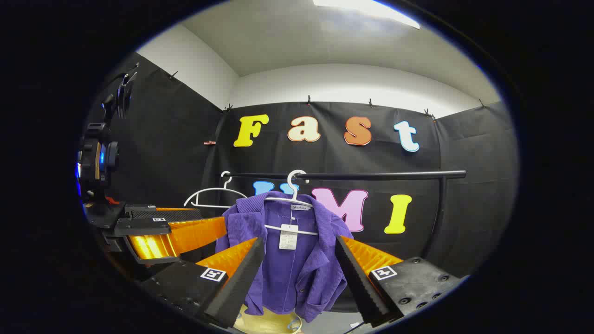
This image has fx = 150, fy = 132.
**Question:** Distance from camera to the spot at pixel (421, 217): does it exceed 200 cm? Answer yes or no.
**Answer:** no

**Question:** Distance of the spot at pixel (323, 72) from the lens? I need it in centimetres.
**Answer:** 149.6 cm

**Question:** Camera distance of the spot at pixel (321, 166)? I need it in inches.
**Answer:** 36.7 in

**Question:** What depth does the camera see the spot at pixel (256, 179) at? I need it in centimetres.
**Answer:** 99.0 cm

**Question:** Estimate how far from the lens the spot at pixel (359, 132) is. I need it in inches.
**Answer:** 37.1 in

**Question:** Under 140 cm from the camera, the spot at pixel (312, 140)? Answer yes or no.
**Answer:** yes

